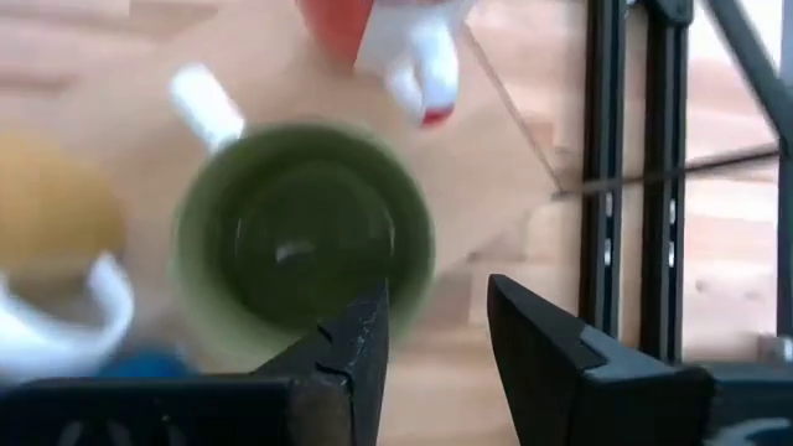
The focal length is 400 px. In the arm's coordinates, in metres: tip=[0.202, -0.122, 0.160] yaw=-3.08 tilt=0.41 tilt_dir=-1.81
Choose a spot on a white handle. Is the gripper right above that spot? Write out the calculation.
White handle: at (423, 79)
Spot straight below the gripper: (387, 257)
Gap right in the image ≈ 0.003 m
Gap up in the image ≈ 0.078 m
Image right, in the arm's axes = (cos(yaw), sin(yaw)) = (cos(-3.08), sin(-3.08)) = (-0.998, -0.062)
Image up, in the arm's axes = (-sin(yaw), cos(yaw)) = (0.062, -0.998)
Move = gap right * image right + gap up * image up = 0.003 * (-0.998, -0.062) + 0.078 * (0.062, -0.998) = (0.002, -0.078) m
Target = tip + move = (0.202, -0.122) + (0.002, -0.078) = (0.204, -0.200) m
Distance to move = sqrt(0.002^2 + (-0.078)^2) = 0.078 m
Lined up (within 0.02 m)? 0.078 >= 0.02, so no
